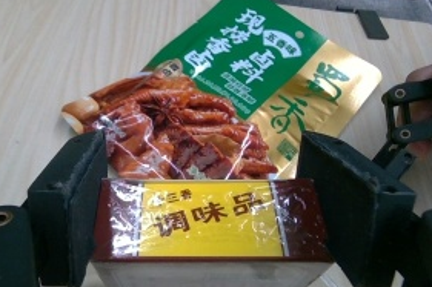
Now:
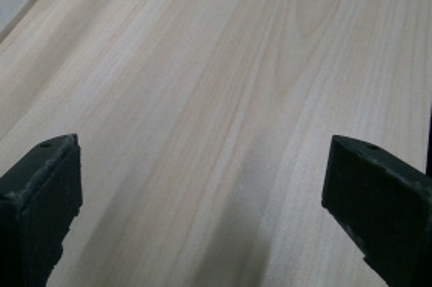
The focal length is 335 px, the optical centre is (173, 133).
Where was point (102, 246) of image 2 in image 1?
out of view
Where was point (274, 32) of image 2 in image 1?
out of view
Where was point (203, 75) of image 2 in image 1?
out of view
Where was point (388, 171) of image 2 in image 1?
on the gripper
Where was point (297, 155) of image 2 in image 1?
out of view
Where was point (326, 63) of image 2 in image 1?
out of view
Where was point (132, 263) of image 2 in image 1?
out of view
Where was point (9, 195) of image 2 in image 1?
on the gripper
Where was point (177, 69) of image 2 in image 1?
out of view
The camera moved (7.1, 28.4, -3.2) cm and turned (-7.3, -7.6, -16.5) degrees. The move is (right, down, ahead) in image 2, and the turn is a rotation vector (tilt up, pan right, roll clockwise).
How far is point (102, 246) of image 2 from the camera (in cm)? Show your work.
Match in image 1: out of view, so can't triangulate
Estimated depth ≈ 11.8 cm
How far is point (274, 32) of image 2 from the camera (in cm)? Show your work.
Match in image 1: out of view, so can't triangulate
Estimated depth ≈ 17.0 cm
